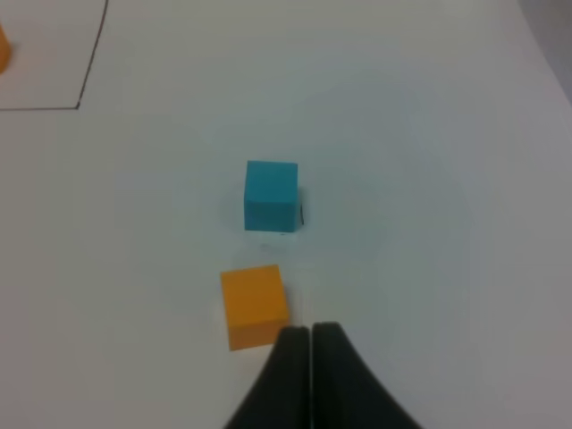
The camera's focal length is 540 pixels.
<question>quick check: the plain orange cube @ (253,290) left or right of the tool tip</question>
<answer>That's left.</answer>
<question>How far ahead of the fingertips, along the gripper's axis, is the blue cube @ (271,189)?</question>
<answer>293 millimeters forward.</answer>
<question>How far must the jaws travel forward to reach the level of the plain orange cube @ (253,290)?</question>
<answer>I'd say 220 millimeters.</answer>
